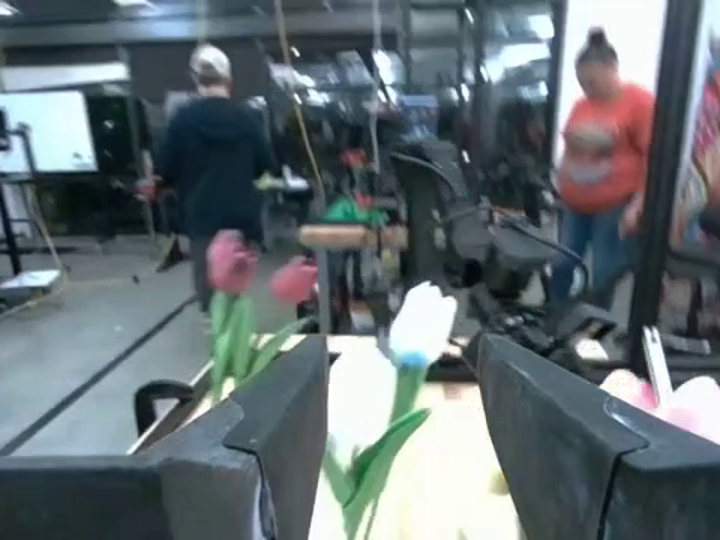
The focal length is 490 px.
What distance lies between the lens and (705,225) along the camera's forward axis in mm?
2707

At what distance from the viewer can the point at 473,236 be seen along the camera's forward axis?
1.936 ft

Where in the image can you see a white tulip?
(402,360)

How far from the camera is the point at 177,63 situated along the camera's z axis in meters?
4.810

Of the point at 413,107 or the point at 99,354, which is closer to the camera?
the point at 99,354

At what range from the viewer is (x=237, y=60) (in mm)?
4739

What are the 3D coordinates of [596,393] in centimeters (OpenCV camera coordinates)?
(3.7, 1.9, 7.5)

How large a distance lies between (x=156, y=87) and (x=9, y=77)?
58.26 inches

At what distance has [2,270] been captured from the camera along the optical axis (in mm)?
4255

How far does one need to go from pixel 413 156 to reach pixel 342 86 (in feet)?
12.009

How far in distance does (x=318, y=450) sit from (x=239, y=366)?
0.375 m

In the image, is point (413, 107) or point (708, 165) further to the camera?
point (413, 107)

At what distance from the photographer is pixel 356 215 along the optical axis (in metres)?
2.427

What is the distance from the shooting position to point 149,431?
2.319ft

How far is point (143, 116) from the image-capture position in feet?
16.114

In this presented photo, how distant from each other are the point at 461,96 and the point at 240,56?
7.269 feet

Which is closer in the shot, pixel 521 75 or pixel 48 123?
pixel 521 75

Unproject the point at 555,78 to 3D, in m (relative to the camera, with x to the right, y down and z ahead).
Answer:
(1.620, -1.584, 4.024)
